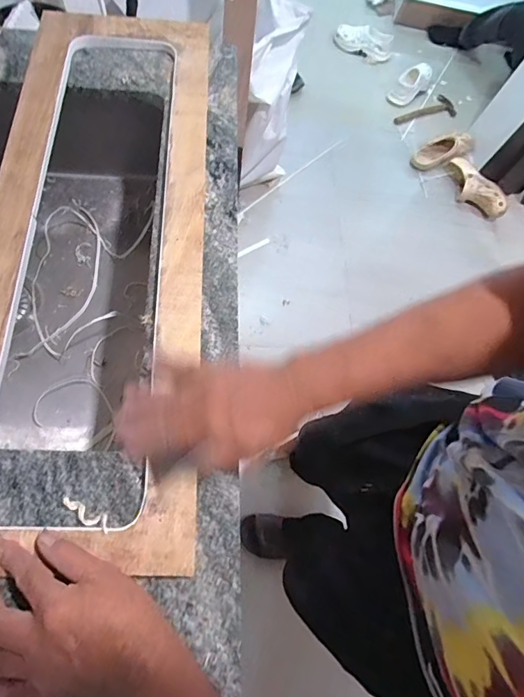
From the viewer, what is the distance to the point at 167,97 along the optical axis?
1.833ft

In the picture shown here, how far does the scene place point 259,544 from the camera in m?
1.207

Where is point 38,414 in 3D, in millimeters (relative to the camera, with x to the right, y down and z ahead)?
(-316, 92, 606)

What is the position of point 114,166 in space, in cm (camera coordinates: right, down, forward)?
(-27.4, -34.0, 76.3)

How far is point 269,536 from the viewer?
1.179 m

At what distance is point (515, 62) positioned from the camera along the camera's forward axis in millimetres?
1835

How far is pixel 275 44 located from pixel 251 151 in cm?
30.5

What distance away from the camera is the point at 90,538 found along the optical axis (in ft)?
1.254

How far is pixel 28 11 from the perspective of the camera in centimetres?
64.1

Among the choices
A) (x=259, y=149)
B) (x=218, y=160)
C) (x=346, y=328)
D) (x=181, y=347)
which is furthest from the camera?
(x=346, y=328)

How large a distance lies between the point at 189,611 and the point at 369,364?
0.256 meters

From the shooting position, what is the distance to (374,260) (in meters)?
1.686

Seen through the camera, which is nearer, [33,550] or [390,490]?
[33,550]

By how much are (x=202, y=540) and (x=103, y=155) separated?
66.5cm

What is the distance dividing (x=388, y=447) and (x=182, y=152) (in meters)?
0.446

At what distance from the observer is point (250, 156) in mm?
1359

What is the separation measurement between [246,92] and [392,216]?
79.3 centimetres

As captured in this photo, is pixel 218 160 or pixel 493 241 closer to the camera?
pixel 218 160

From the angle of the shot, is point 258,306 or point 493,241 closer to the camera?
point 258,306

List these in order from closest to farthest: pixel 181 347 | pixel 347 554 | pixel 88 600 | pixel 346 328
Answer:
pixel 88 600 < pixel 181 347 < pixel 347 554 < pixel 346 328

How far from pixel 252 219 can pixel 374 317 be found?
1.950 ft

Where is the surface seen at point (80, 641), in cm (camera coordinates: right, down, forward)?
(-13.0, 20.4, 32.6)

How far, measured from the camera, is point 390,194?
1713 mm
